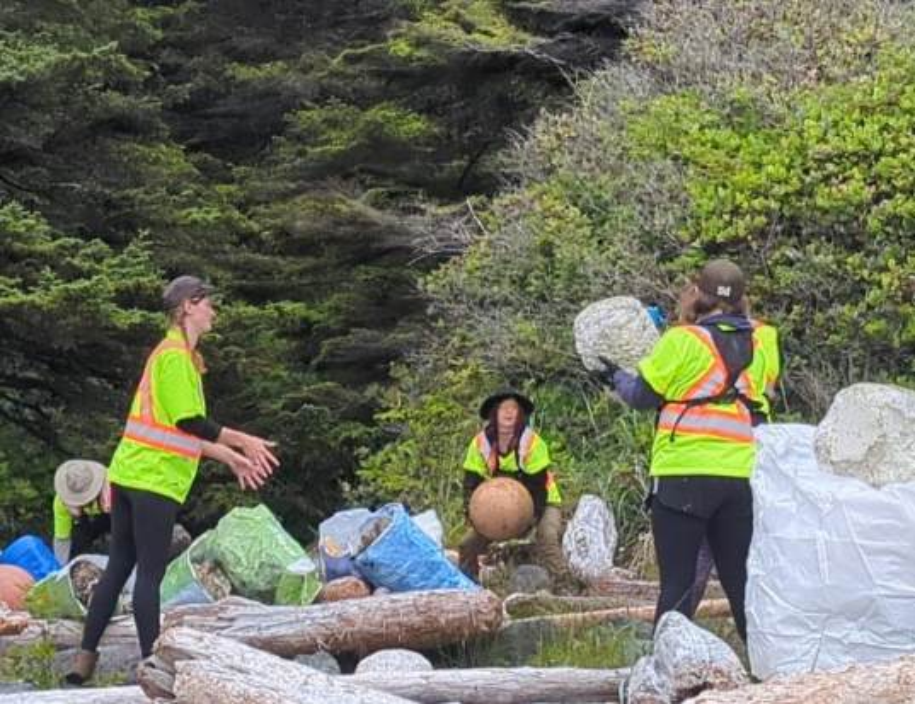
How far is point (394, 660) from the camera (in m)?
13.31
